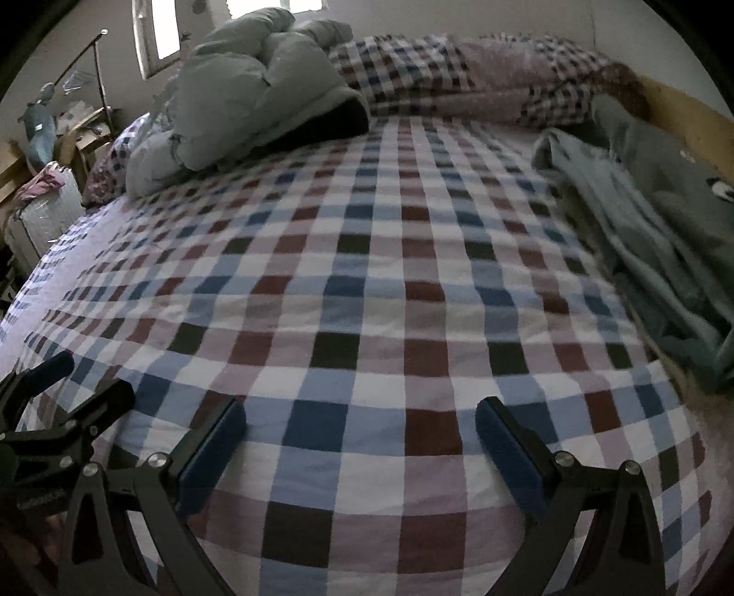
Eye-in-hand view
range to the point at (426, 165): 0.315 m
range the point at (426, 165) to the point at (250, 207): 0.219 m
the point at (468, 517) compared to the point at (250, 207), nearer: The point at (468, 517)
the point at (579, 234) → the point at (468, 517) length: 0.295 m
